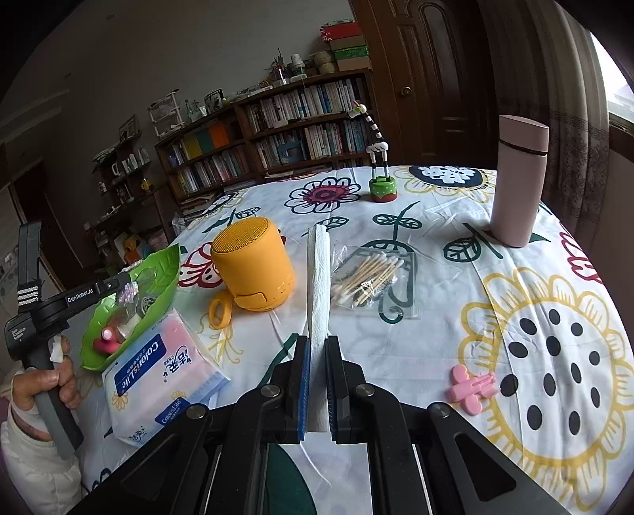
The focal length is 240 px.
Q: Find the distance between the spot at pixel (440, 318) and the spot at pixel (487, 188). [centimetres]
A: 32.4 cm.
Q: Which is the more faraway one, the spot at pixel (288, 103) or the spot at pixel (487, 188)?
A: The spot at pixel (288, 103).
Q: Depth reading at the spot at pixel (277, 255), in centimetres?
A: 22.4 cm.
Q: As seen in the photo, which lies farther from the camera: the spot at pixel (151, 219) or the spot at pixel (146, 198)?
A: The spot at pixel (151, 219).
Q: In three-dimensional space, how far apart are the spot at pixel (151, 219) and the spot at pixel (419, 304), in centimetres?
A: 273.7 cm.
